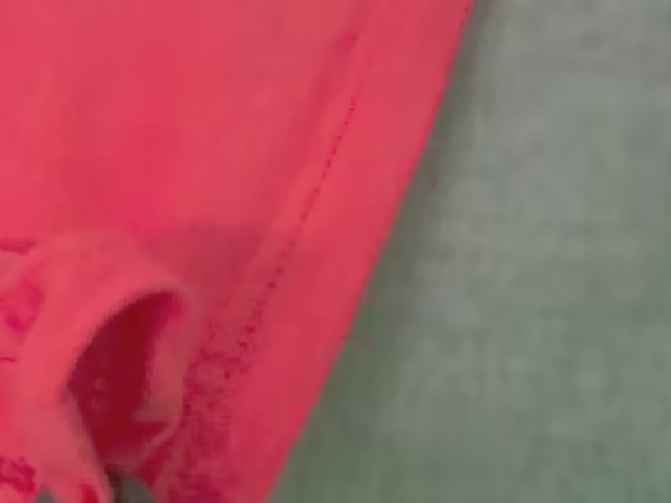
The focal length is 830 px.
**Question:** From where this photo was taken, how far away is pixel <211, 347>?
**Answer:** 4.9 inches

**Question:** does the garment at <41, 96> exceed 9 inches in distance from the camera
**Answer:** no

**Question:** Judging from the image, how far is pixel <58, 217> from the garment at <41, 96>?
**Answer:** 1.1 inches

